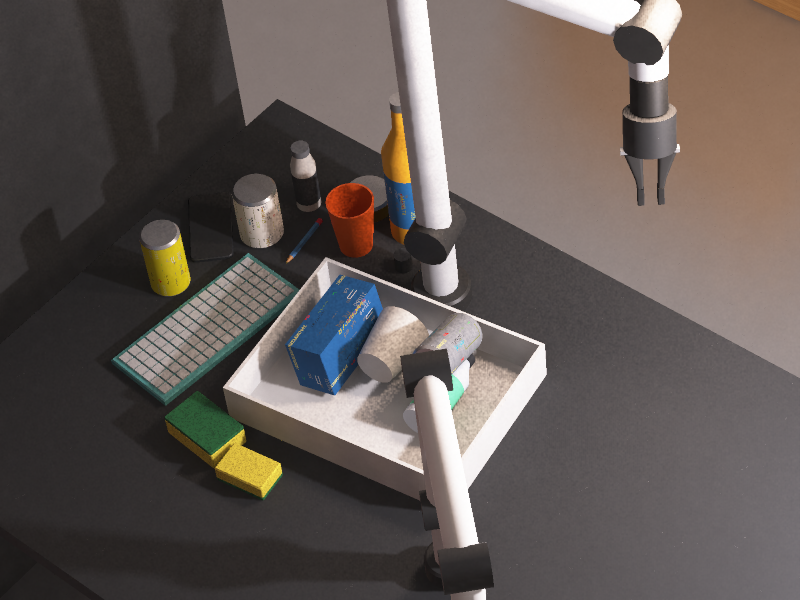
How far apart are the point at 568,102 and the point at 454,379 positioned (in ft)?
5.202

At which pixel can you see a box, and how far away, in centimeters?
(334, 334), 360.4 centimeters

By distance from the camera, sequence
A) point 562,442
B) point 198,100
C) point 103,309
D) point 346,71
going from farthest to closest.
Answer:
point 346,71
point 198,100
point 103,309
point 562,442

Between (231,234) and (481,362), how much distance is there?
0.508m

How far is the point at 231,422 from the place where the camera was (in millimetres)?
3593

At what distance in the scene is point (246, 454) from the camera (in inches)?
140.19

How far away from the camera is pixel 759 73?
5060mm

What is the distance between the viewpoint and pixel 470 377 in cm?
365.7

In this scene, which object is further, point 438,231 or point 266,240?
point 266,240

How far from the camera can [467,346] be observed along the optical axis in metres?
3.565

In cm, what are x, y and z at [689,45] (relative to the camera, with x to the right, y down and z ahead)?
(63.6, -55.9, 513.5)

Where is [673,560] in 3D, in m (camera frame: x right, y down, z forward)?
(0.399, 0.380, 3.407)

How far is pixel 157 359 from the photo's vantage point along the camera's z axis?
146.33 inches

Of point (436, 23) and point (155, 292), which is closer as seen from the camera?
point (155, 292)

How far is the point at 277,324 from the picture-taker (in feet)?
12.037

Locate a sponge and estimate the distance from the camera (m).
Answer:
[248,471], 3.539 m

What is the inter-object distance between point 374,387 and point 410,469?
0.768 feet

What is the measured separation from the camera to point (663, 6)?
127.59 inches

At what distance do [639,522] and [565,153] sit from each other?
1.628 meters
